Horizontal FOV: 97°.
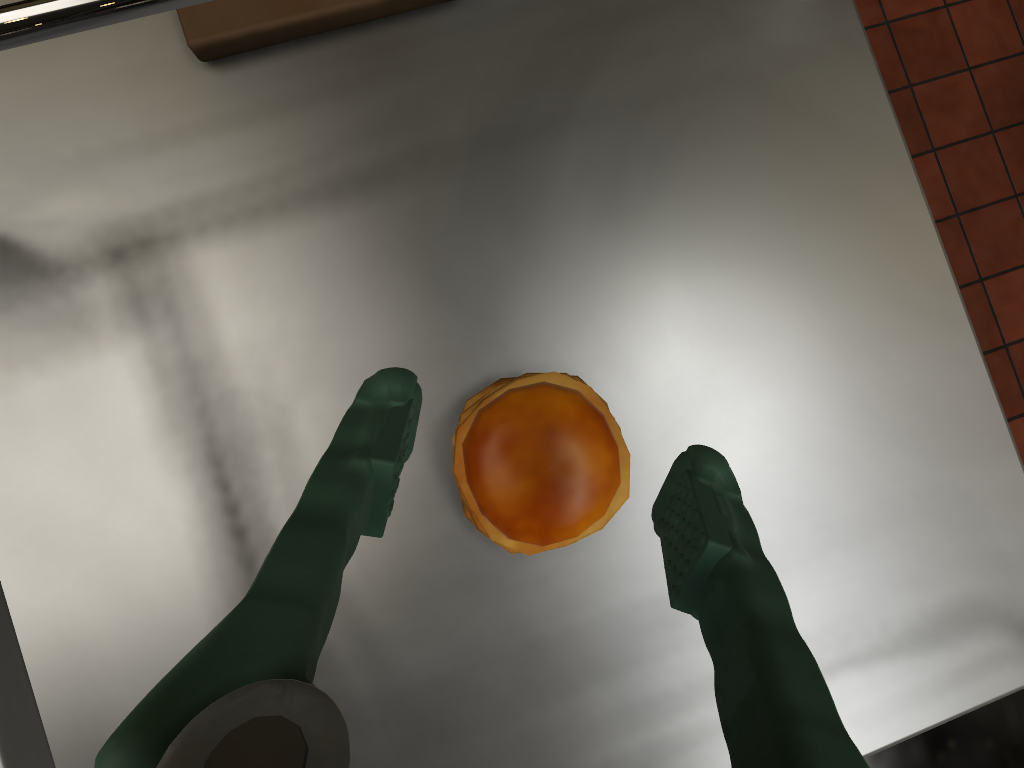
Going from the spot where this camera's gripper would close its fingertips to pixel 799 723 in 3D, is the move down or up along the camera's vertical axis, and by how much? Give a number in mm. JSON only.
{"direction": "down", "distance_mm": 30}

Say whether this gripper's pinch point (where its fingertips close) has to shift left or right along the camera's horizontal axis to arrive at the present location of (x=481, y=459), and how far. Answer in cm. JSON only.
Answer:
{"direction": "left", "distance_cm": 2.1}

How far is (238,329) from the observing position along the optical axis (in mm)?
212

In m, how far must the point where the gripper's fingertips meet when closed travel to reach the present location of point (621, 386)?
0.103

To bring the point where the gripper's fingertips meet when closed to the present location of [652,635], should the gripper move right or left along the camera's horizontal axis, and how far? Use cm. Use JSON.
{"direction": "right", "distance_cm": 5.9}

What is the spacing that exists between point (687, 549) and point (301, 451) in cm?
17.5

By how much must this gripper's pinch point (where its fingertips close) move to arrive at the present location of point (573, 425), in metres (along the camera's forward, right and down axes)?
(0.051, 0.016, -0.003)

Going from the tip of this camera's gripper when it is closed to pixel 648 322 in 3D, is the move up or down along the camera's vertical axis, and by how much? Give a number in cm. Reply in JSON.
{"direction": "up", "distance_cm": 5.1}

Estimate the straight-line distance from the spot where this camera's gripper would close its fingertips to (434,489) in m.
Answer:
0.098

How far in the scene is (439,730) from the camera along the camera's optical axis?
209 mm

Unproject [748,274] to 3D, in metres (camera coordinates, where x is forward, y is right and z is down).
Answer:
(0.233, 0.122, -0.056)

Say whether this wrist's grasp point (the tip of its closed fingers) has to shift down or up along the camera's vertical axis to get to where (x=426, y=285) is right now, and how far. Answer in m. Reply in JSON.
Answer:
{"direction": "up", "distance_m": 0.068}

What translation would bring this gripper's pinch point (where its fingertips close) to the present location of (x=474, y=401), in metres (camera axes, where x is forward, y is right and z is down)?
(0.075, -0.026, -0.012)

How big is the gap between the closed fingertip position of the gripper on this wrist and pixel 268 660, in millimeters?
88

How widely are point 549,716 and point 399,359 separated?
183 millimetres

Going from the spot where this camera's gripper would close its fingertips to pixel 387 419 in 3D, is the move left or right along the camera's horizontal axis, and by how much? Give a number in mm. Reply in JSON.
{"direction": "left", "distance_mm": 39}

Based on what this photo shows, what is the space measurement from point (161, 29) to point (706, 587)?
323 mm

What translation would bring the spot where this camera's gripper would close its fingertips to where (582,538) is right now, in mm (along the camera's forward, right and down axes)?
(65, 22, 48)

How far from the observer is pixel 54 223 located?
0.685 ft

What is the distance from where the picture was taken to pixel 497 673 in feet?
0.698
